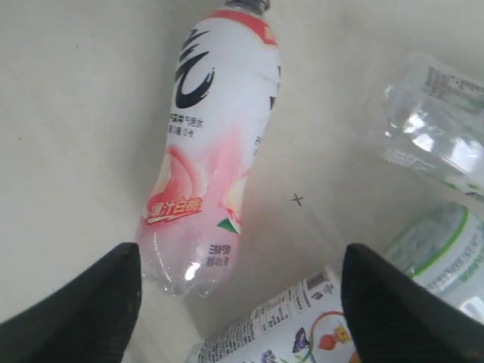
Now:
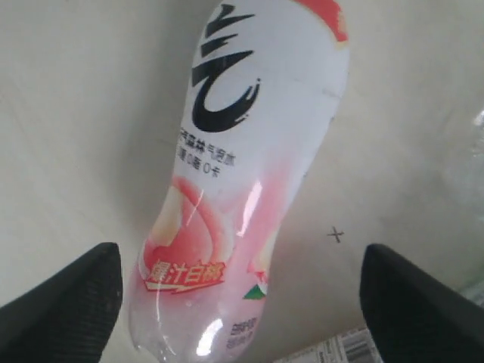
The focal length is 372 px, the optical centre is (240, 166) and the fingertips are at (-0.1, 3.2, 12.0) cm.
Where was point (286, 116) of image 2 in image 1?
[234, 91]
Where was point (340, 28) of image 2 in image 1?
[268, 36]
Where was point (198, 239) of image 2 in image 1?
[182, 182]
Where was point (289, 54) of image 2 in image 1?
[232, 52]
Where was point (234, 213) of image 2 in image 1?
[205, 161]
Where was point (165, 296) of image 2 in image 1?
[160, 225]
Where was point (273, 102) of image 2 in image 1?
[224, 82]
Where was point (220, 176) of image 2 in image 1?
[194, 136]
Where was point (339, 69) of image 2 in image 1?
[270, 62]
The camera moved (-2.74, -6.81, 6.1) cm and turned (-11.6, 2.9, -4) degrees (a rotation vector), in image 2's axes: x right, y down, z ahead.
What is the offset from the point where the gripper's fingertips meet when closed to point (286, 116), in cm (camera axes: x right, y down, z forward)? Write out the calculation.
Match in image 1: (234, 91)
Lens distortion: small
Corrected for the turn = (234, 91) rotated by (11.6, -2.9, 4) degrees = (222, 7)
Parallax in y = 7 − 116 = -109 px
Pixels from centre = 7 − 166 = -159 px
Depth = (focal length × move down − pixels from centre × move ahead) ÷ parallax = (372 × (-6.81) − (-159) × 6.1) ÷ (-109) = (-2533.32 − (-969.9)) ÷ (-109) = -1563.42 ÷ (-109) = 14.3 cm
Right of the camera = (x − centre x) × depth ÷ focal length = (286 − 240) × 14.3 ÷ 372 = 1.8 cm
Down from the camera = (y − centre y) × depth ÷ focal length = (116 − 166) × 14.3 ÷ 372 = -1.9 cm
Offset = (right, down, depth) − fingertips = (1.8, -1.9, 14.3) − (-0.1, 3.2, 12.0) = (1.9, -5.1, 2.3) cm
Between the fingers? no
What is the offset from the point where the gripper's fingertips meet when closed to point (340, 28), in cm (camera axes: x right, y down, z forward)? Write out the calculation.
Match in image 1: (268, 36)
Lens distortion: small
Corrected for the turn = (268, 36) rotated by (11.6, -2.9, 4) degrees = (264, -54)
Parallax in y = -54 − 28 = -82 px
Pixels from centre = -54 − 166 = -220 px
Depth = (focal length × move down − pixels from centre × move ahead) ÷ parallax = (372 × (-6.81) − (-220) × 6.1) ÷ (-82) = (-2533.32 − (-1342)) ÷ (-82) = -1191.32 ÷ (-82) = 14.5 cm
Right of the camera = (x − centre x) × depth ÷ focal length = (340 − 240) × 14.5 ÷ 372 = 3.9 cm
Down from the camera = (y − centre y) × depth ÷ focal length = (28 − 166) × 14.5 ÷ 372 = -5.4 cm
Offset = (right, down, depth) − fingertips = (3.9, -5.4, 14.5) − (-0.1, 3.2, 12.0) = (4.0, -8.6, 2.5) cm
Between the fingers? no
